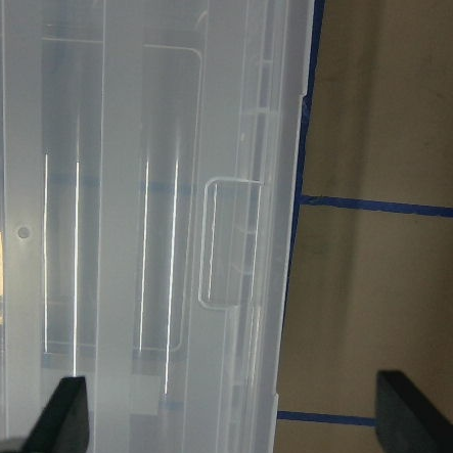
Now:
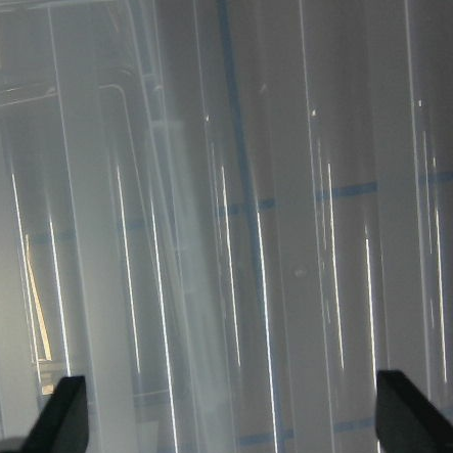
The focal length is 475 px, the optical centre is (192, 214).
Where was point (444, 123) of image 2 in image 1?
out of view
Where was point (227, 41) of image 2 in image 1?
[318, 34]
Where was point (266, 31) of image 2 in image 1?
[357, 33]
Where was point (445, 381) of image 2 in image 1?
hidden
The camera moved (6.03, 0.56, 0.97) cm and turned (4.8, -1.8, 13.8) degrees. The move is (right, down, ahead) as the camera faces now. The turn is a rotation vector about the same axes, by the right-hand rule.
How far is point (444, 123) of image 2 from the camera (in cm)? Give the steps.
Same point in image 1: out of view, so can't triangulate
Estimated depth ≈ 45.6 cm
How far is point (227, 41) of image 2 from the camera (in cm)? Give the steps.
Same point in image 1: (318, 34)
Lens distortion: small
With the camera's turn undone = (318, 34) rotated by (-4.8, 1.8, -13.8) degrees = (289, 51)
Disparity in x = 289 - 227 = 62 px
Pixels from centre = 289 - 192 = 97 px
Depth = (focal length × move right - pixels from centre × move ahead) / disparity = (475 × 6.03 - 97 × 0.97) / 62 = (2864.25 - 94.09) / 62 = 2770.16 / 62 = 44.7 cm
